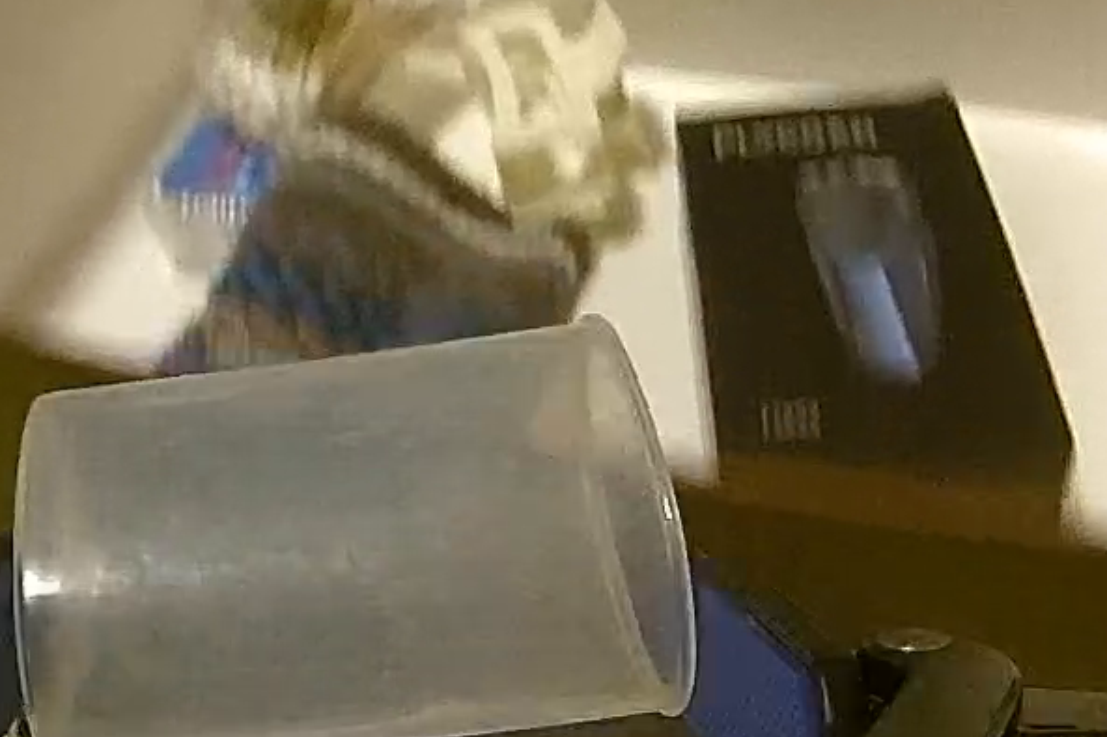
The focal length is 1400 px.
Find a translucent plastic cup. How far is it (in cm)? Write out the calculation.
Location: (435, 542)
Opposite edges: (17, 583), (676, 511)
Apparent span = sqrt((676 - 17)**2 + (583 - 511)**2) = 663 px
Physical span ~ 6.3 cm
Distance from the camera = focal length * physical span / apparent span = 1400 * 6.3 / 663 = 13.3 cm
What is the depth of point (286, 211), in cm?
37.1
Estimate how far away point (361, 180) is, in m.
0.376
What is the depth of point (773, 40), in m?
0.417
